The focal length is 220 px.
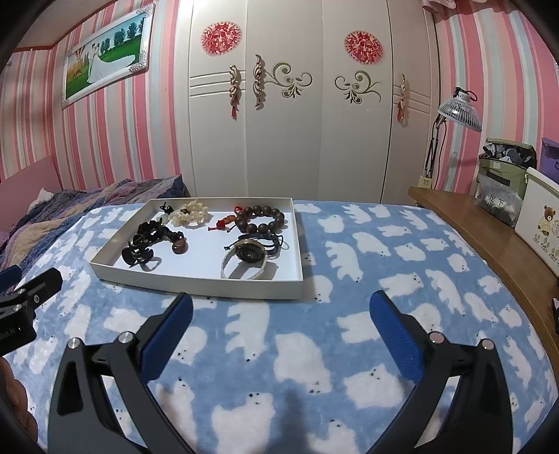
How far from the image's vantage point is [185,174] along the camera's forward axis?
1143mm

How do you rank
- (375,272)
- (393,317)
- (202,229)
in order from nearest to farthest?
(393,317), (375,272), (202,229)

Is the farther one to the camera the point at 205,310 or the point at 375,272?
the point at 375,272

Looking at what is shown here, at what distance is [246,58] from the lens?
829 mm

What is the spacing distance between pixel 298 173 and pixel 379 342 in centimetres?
106.3

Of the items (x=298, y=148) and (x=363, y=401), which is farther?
(x=298, y=148)

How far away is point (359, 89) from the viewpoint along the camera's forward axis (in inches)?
36.30

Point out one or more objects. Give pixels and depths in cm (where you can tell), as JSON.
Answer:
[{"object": "red-brown pendant", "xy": [179, 246], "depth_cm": 33.0}, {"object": "round dark medallion", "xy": [246, 260], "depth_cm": 30.7}, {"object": "white wardrobe", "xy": [289, 104], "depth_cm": 97.5}, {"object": "wooden side table", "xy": [489, 224]}, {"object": "shallow white tray", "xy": [196, 284], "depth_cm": 24.3}, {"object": "brown bead bracelet", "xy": [260, 218]}]

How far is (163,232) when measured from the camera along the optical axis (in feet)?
1.16

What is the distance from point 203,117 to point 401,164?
1173mm

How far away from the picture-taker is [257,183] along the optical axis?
1.19 metres

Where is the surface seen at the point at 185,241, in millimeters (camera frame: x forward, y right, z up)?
(360, -169, -21)

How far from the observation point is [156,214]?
0.44 metres

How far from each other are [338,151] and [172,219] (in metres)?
0.97

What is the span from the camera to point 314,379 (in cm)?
16.9

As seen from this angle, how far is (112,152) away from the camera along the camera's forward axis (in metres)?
1.54

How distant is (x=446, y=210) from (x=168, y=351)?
2.385 feet

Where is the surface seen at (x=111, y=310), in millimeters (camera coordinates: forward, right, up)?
(212, -230, -111)
